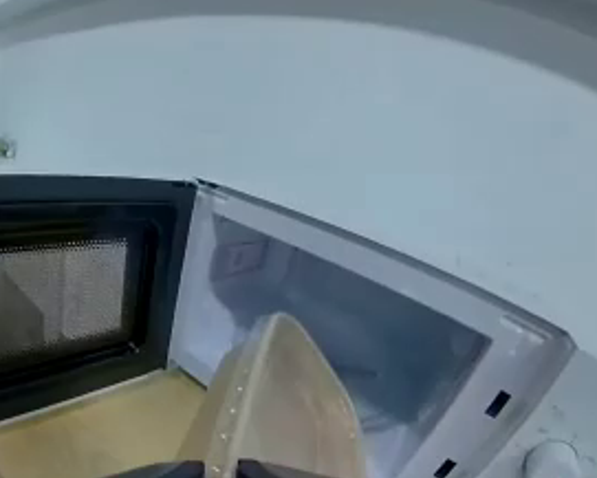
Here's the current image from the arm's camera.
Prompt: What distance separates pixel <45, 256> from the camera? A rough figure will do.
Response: 23 cm

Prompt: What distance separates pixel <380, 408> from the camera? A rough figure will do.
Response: 38 cm

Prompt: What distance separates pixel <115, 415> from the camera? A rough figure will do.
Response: 30 cm

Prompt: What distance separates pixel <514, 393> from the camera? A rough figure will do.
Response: 23 cm

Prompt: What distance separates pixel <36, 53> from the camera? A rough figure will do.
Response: 123 cm

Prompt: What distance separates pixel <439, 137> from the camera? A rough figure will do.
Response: 61 cm

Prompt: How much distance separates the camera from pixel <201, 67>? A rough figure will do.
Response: 82 cm

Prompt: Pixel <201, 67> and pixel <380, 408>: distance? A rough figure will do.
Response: 87 cm

